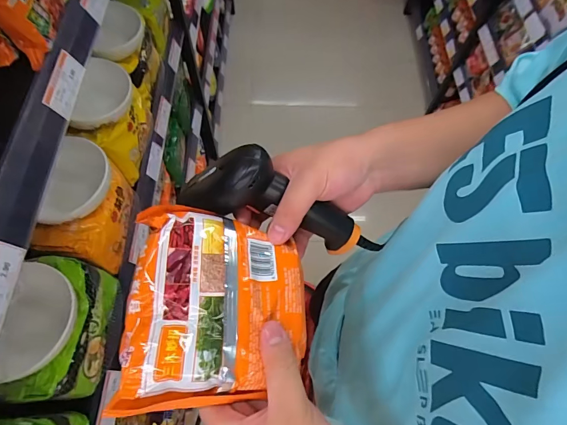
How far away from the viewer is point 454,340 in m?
0.244

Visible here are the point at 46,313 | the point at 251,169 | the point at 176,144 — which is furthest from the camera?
the point at 176,144

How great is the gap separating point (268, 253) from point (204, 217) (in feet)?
0.201

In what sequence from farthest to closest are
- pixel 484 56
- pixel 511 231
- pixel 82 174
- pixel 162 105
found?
pixel 484 56 → pixel 162 105 → pixel 82 174 → pixel 511 231

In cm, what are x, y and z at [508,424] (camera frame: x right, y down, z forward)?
(12.1, 11.3, 19.3)

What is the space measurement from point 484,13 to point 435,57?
463 mm

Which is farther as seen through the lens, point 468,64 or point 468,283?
point 468,64

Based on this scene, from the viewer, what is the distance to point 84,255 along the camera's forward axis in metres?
0.602

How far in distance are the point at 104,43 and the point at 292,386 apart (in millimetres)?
878

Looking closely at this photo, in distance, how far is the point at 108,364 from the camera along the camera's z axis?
0.634 metres

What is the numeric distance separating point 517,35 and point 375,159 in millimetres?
1367

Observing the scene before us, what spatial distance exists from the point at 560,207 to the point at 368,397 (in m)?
0.248

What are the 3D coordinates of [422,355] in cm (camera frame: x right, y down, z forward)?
(10.5, 10.8, 27.3)

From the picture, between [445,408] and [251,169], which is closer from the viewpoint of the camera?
[445,408]

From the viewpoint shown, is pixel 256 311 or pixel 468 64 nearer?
pixel 256 311

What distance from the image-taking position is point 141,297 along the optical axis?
0.860 feet

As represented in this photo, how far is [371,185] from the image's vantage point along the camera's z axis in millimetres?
339

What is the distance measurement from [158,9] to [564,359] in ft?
3.571

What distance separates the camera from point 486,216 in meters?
0.252

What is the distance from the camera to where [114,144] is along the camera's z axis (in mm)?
705

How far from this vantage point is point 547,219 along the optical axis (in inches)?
8.43

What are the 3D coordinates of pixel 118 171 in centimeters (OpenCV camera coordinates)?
(-32.3, -8.1, 70.4)

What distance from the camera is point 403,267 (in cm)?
32.5
